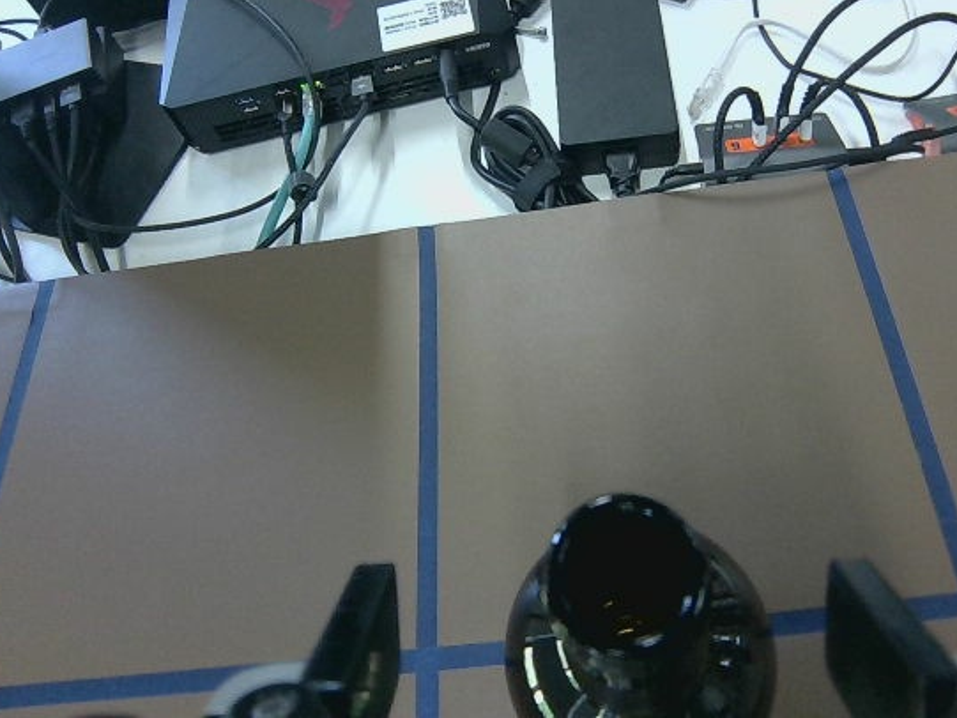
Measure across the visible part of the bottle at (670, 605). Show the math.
Real span ≈ 6.6 cm
Edges: (513, 605), (761, 605)
Span in pixels = 761 − 513 = 248 px
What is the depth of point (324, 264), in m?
0.484
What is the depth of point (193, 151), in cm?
64.6
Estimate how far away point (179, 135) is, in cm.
64.6
